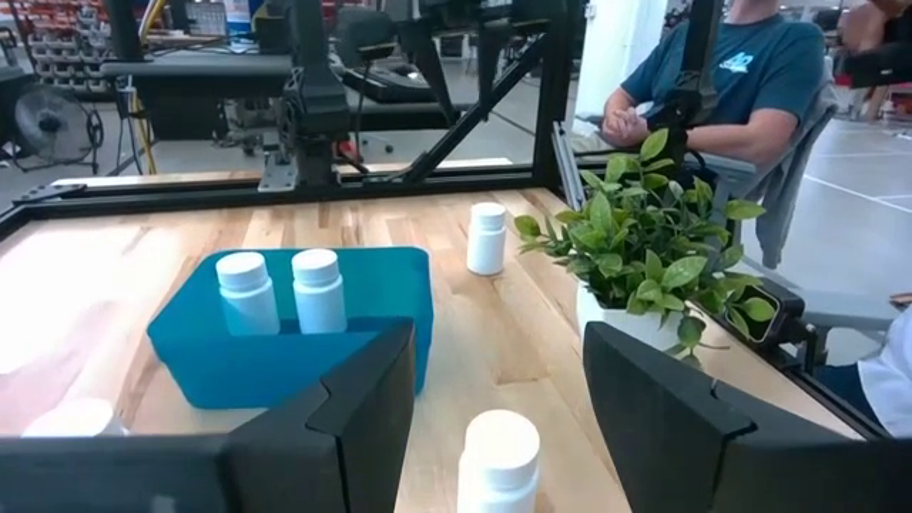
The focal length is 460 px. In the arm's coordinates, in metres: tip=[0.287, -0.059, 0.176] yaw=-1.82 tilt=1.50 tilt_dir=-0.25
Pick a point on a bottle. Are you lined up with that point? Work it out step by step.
Bottle: pixel (499, 456)
Spot straight below the gripper: below the picture
Gap right in the picture ≈ 0.011 m
Gap up in the picture ≈ 0.066 m
Picture right, in the arm's axes = (cos(yaw), sin(yaw)) = (cos(-1.82), sin(-1.82)) = (-0.247, -0.969)
Picture up, in the arm's axes = (-sin(yaw), cos(yaw)) = (0.969, -0.247)
Move = gap right * picture right + gap up * picture up = 0.011 * (-0.247, -0.969) + 0.066 * (0.969, -0.247) = (0.061, -0.027) m
Target = tip + move = (0.287, -0.059) + (0.061, -0.027) = (0.348, -0.086) m
Distance to move = sqrt(0.061^2 + (-0.027)^2) = 0.067 m
Lined up (within 0.02 m)? 0.067 >= 0.02, so no
